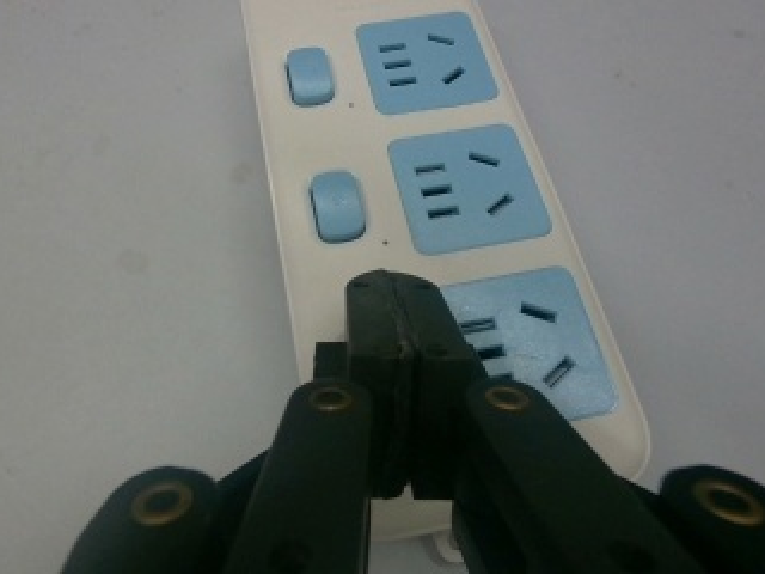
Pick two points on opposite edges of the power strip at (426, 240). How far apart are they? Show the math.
True size ≈ 6.9 cm
Endpoints: (283, 263), (564, 219)
Apparent size = √((564 − 283)² + (263 − 219)²) = 284 px
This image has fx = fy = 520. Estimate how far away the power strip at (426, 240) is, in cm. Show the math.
Depth = focal length × true size / apparent size = 520 × 6.9 / 284 = 12.6 cm
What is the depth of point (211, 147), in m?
0.170
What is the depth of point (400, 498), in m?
0.084
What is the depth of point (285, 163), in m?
0.132
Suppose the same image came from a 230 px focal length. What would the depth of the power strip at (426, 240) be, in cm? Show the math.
Depth = focal length × true size / apparent size = 230 × 6.9 / 284 = 5.6 cm
